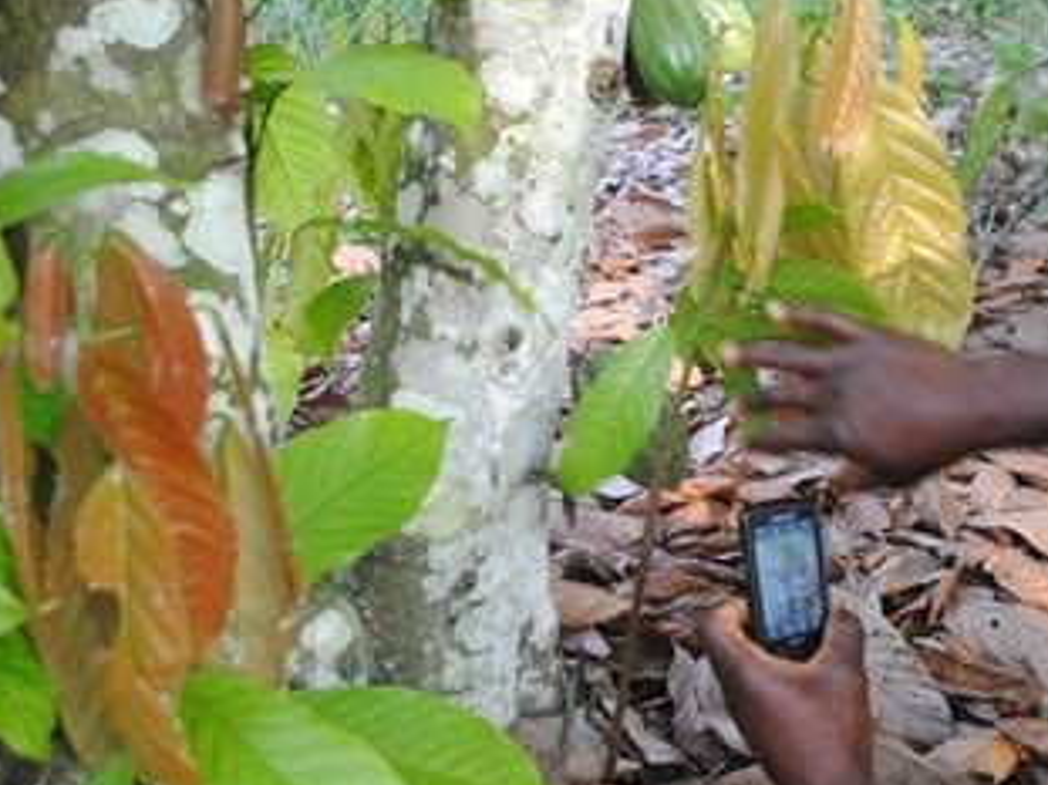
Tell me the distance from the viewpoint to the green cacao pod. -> About 203 centimeters.
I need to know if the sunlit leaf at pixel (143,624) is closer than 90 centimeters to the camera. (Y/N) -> N.
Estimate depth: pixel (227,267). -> About 152 centimeters.
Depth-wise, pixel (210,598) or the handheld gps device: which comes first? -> Pixel (210,598).
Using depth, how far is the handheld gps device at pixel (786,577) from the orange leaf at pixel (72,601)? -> About 58 centimeters.
